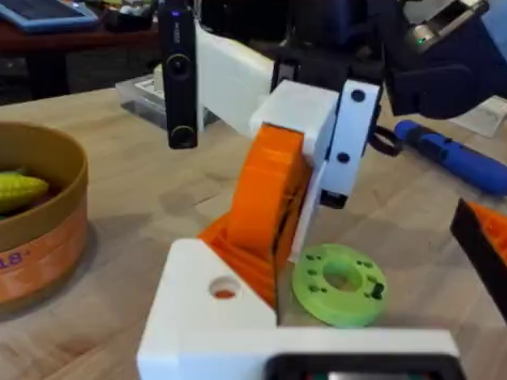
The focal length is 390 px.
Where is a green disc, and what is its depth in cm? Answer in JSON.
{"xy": [338, 279], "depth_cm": 36.6}
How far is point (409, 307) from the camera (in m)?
0.365
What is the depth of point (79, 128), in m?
0.509
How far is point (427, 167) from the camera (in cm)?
58.9
